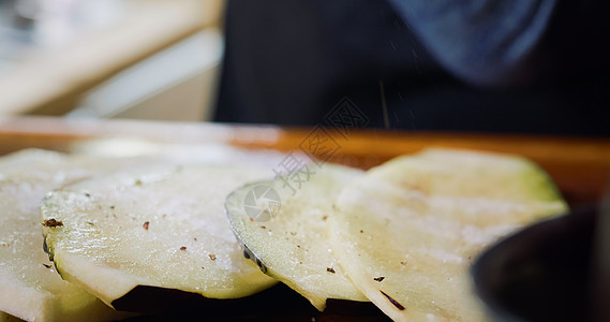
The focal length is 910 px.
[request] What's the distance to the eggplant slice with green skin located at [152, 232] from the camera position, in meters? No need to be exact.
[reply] Approximately 0.35 m
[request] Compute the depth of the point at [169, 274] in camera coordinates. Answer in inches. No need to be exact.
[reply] Approximately 13 in
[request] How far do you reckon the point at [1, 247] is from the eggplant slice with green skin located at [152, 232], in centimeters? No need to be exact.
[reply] Approximately 6 cm
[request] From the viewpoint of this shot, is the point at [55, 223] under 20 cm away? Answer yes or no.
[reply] No
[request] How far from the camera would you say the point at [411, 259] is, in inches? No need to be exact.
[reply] Approximately 14 in
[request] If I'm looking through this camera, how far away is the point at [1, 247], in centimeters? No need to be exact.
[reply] Approximately 34 cm
